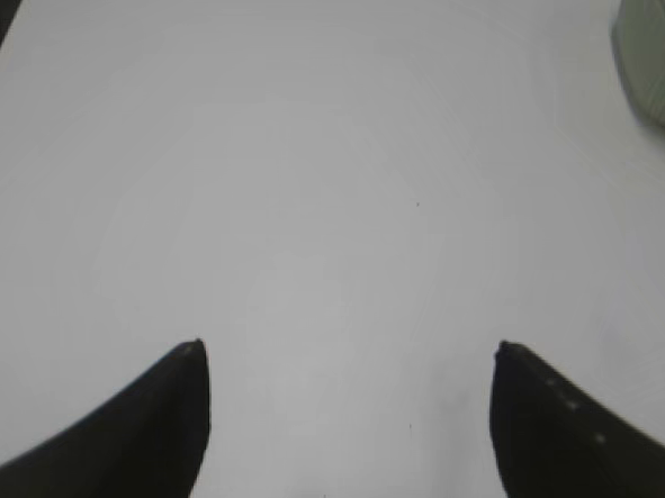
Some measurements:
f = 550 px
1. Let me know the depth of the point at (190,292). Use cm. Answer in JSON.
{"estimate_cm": 34.7}
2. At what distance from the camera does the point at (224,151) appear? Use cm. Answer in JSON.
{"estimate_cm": 39.6}
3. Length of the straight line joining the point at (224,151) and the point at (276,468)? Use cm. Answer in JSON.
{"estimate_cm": 21.5}
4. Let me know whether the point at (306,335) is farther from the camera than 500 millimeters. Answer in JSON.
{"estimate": false}
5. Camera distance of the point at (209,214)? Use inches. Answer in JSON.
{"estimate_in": 14.7}
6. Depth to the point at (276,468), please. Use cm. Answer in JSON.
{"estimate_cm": 30.4}
